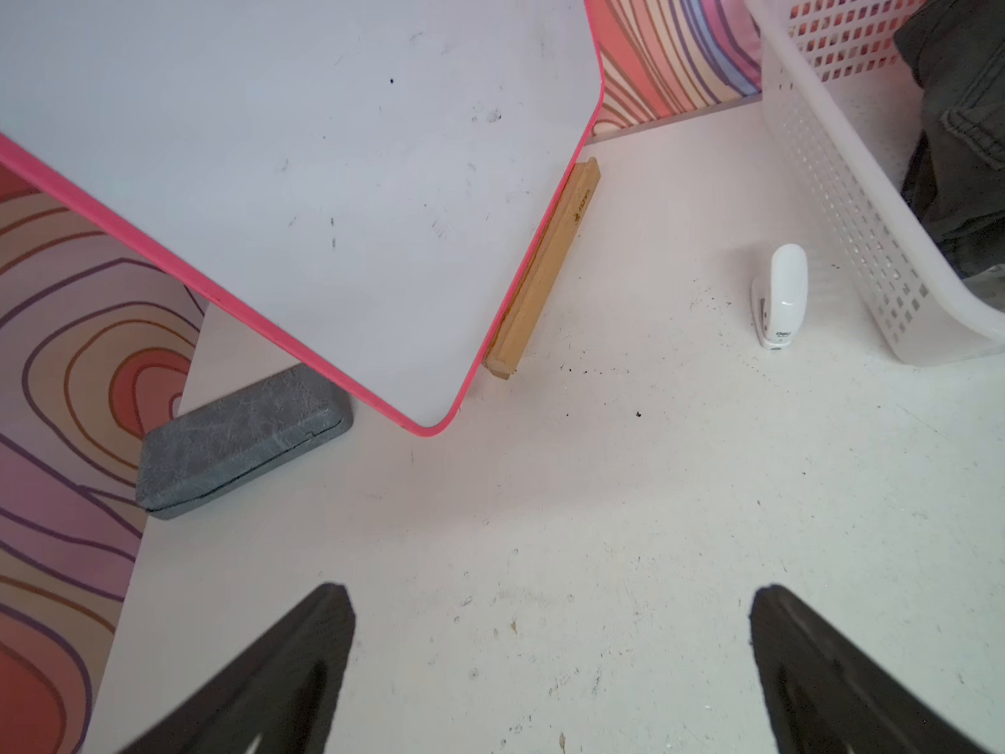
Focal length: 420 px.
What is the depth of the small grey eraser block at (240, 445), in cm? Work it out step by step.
Actual span ~ 7.3 cm
Opposite edges: (218, 399), (256, 476)
Span in the image = sqrt((256 - 218)**2 + (476 - 399)**2) = 86 px
Distance from the camera = focal length * actual span / span in the image = 420 * 7.3 / 86 = 35.7 cm
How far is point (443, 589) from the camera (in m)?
0.28
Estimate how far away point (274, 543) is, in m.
0.32
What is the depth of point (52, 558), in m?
0.33
